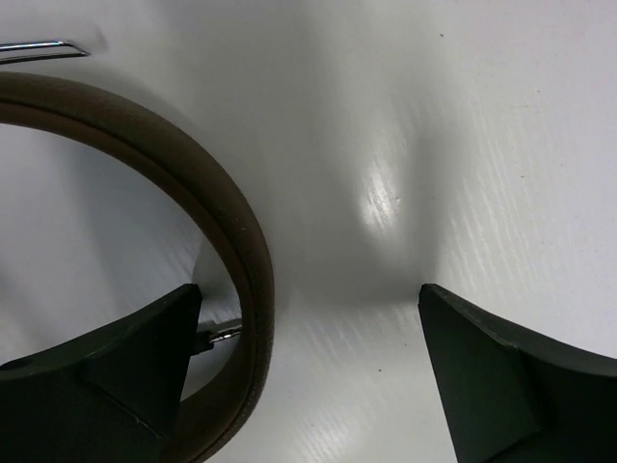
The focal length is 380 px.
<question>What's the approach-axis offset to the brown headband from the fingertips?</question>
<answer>1.0 cm.</answer>
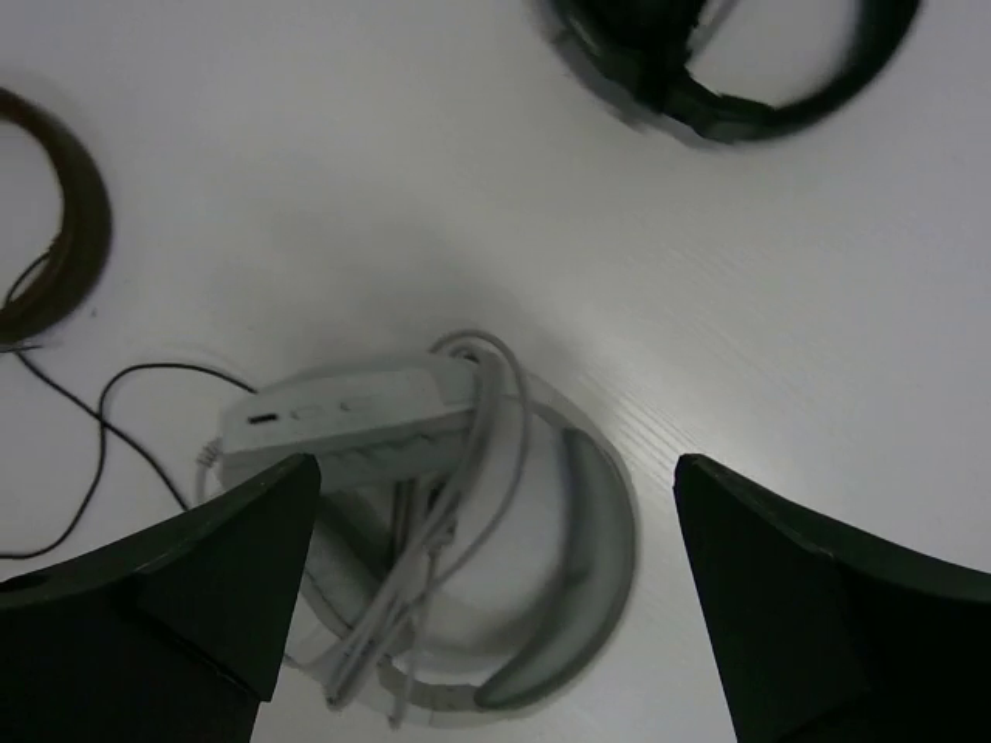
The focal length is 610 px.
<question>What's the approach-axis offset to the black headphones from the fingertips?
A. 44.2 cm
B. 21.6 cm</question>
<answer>B. 21.6 cm</answer>
